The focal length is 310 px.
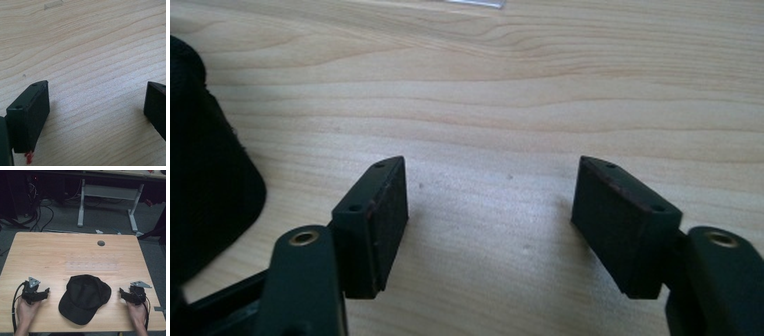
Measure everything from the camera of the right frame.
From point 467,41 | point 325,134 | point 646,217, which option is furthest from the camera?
point 467,41

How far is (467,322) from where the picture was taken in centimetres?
9.1

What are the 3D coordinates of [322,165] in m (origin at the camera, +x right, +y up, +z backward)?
(-0.056, 0.001, -0.119)

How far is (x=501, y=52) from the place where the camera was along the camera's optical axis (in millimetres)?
147

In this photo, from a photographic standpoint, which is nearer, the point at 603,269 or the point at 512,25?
the point at 603,269

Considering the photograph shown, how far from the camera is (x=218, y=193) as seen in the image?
98 millimetres

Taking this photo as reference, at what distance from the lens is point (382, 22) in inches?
6.31

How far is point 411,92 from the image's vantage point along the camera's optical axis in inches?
5.35

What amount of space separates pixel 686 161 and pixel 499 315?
0.298ft

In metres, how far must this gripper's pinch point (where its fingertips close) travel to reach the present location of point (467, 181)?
0.009

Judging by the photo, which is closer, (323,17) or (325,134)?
(325,134)

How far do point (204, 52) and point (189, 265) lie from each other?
0.377 feet

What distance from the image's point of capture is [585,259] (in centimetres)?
9.9

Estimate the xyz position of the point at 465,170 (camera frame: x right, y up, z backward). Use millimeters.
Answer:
(-1, -1, -116)

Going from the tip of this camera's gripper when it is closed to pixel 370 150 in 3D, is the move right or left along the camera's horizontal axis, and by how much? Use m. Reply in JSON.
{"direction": "left", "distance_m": 0.047}

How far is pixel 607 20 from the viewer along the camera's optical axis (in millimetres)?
157

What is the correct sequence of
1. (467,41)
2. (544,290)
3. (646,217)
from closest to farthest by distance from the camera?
(646,217) < (544,290) < (467,41)

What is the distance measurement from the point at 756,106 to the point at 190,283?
223 millimetres

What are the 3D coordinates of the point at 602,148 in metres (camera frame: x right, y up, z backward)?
(0.053, 0.007, -0.119)

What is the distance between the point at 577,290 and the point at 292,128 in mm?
126

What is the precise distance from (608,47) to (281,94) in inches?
6.14

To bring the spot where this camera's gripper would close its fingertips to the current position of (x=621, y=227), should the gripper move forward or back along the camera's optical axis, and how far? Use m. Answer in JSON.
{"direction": "back", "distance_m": 0.042}

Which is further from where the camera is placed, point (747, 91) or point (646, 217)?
point (747, 91)

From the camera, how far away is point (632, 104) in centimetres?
12.9

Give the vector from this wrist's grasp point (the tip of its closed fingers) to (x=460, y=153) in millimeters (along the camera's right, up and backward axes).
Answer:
(-11, 12, -8)

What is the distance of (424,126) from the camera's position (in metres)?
0.13
